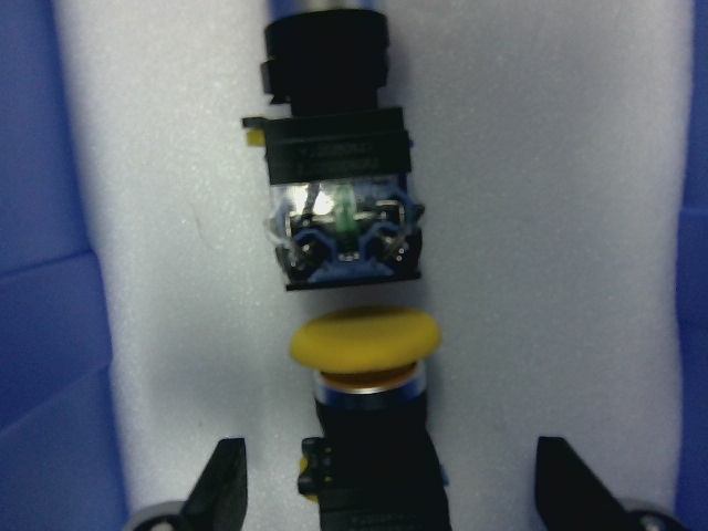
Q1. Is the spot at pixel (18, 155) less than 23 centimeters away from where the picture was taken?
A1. Yes

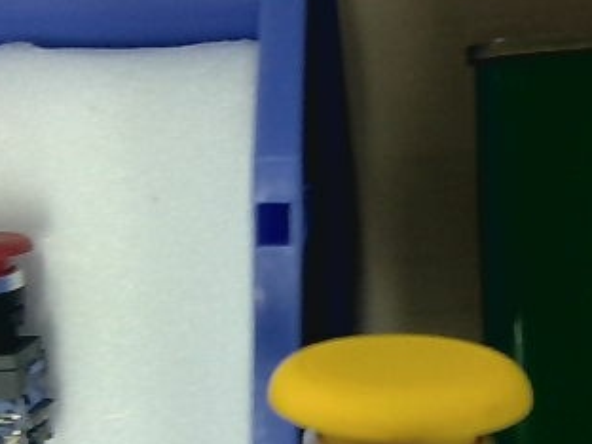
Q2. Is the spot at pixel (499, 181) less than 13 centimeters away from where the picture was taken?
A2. No

